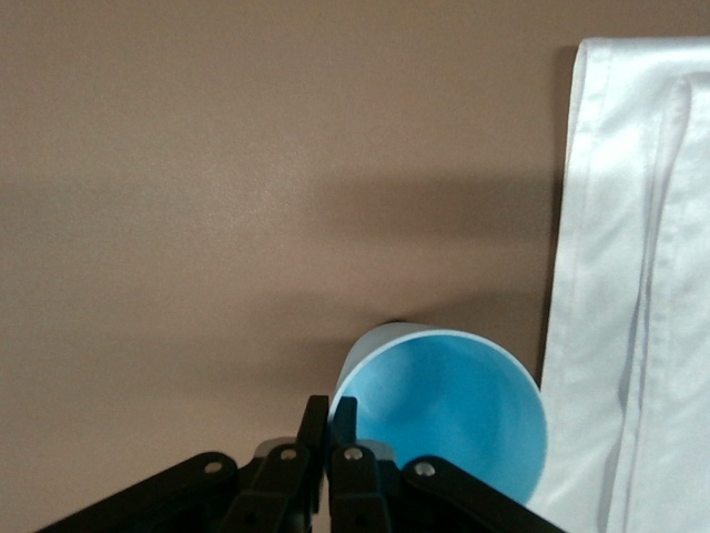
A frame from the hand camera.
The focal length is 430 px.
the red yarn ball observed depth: Not visible
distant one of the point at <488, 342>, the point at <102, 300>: The point at <102, 300>
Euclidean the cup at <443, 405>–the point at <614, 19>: 20.1 cm
